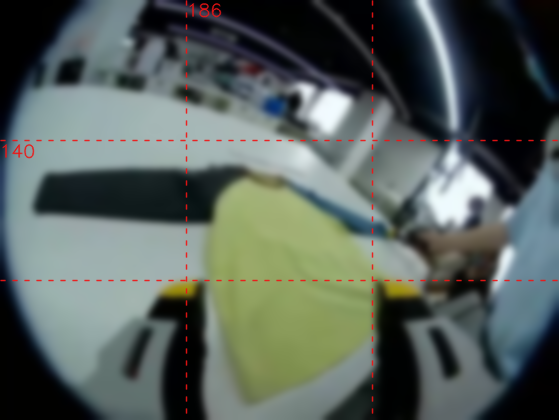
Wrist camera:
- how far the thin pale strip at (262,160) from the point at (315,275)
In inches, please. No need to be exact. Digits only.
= 16
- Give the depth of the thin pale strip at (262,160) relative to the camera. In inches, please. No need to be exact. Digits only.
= 23
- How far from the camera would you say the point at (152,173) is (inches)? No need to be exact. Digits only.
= 10
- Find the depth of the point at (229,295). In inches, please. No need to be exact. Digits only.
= 7
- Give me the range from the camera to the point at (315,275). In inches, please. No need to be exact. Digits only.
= 10
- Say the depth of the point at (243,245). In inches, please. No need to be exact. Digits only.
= 9
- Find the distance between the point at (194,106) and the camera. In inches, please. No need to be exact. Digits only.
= 30
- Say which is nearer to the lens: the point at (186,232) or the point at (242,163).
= point at (186,232)
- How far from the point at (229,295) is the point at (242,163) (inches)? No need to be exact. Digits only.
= 15
